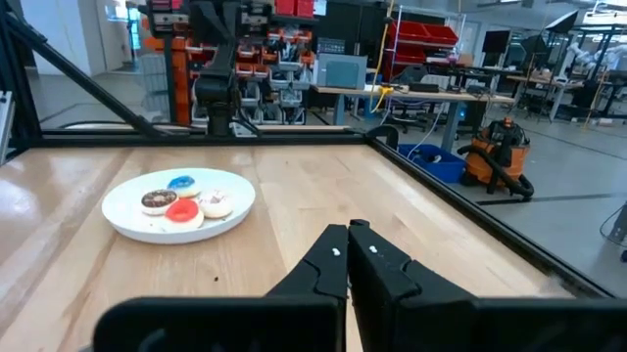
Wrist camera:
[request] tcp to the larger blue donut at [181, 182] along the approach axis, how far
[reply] 34.6 centimetres
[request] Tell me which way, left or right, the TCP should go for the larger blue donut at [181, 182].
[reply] left
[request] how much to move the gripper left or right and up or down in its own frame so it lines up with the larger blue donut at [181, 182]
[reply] left 21.3 centimetres and down 11.9 centimetres
